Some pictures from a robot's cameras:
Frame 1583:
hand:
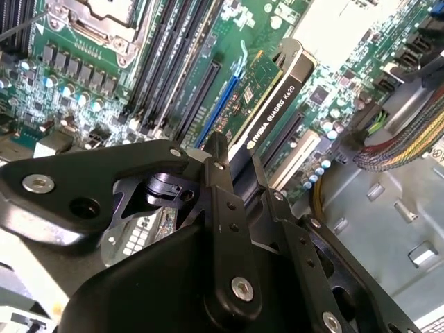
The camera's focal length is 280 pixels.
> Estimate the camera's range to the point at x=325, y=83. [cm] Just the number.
22.0
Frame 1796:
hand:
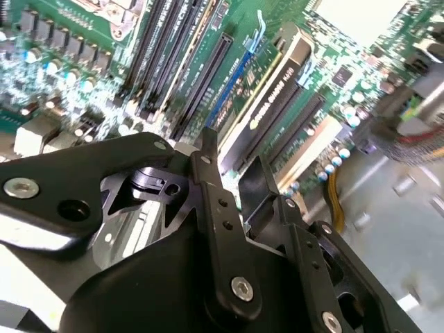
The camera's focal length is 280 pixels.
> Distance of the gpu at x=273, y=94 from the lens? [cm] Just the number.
13.7
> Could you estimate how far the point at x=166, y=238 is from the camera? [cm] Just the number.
7.7
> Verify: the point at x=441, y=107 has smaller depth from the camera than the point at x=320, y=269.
No
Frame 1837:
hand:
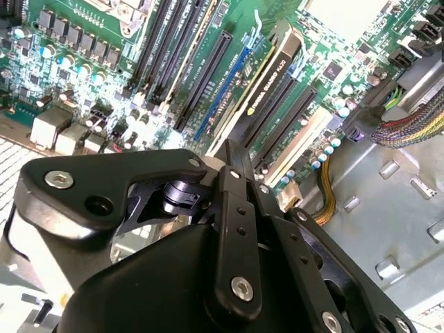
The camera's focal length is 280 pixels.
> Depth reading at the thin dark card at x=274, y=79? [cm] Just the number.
15.3
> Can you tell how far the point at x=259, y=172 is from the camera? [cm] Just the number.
26.3
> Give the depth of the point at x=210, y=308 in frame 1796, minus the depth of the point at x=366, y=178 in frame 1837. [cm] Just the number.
-15.3
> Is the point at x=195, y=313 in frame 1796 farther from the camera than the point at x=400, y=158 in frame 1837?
No
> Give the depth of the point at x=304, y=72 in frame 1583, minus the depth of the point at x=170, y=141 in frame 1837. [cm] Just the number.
-13.4
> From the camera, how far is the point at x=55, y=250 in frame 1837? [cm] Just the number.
6.3
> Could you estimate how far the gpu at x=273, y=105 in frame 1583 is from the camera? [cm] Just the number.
12.6
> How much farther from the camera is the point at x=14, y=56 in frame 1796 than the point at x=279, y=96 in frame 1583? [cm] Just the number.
7.4
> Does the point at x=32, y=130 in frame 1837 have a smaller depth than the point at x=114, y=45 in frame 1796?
No
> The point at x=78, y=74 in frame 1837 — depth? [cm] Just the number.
22.4
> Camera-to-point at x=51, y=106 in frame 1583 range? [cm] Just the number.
24.3
